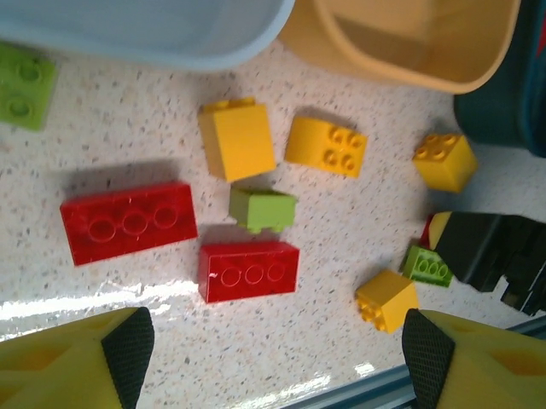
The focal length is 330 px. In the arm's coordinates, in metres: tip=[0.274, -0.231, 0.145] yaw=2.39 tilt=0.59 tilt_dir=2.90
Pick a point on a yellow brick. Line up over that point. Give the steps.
Yellow brick: pixel (321, 145)
Where the gripper would land: (181, 232)
Offset right in the picture ≈ 0.096 m
Offset up in the picture ≈ 0.047 m
Picture right, in the arm's axes = (cos(yaw), sin(yaw)) = (cos(2.39), sin(2.39)) = (-0.731, 0.683)
Picture up, in the arm's axes = (-sin(yaw), cos(yaw)) = (-0.683, -0.731)
Move = offset right · picture right + offset up · picture up = 0.096 · (-0.731, 0.683) + 0.047 · (-0.683, -0.731) = (-0.102, 0.031) m
Target = tip + move = (0.274, -0.231) + (-0.102, 0.031) = (0.172, -0.200) m
Length of the move = √((-0.102)² + 0.031²) = 0.107 m
Lined up before moving (within 0.02 m)? 0.107 ≥ 0.02, so no
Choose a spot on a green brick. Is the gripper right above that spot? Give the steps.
Green brick: pixel (27, 74)
Where the gripper would land: (181, 232)
Offset right in the picture ≈ -0.062 m
Offset up in the picture ≈ 0.080 m
Picture right, in the arm's axes = (cos(yaw), sin(yaw)) = (cos(2.39), sin(2.39)) = (-0.731, 0.683)
Picture up, in the arm's axes = (-sin(yaw), cos(yaw)) = (-0.683, -0.731)
Move = offset right · picture right + offset up · picture up = -0.062 · (-0.731, 0.683) + 0.080 · (-0.683, -0.731) = (-0.009, -0.101) m
Target = tip + move = (0.274, -0.231) + (-0.009, -0.101) = (0.265, -0.332) m
Length of the move = √((-0.009)² + (-0.101)²) = 0.101 m
Lined up (within 0.02 m)? 0.101 ≥ 0.02, so no
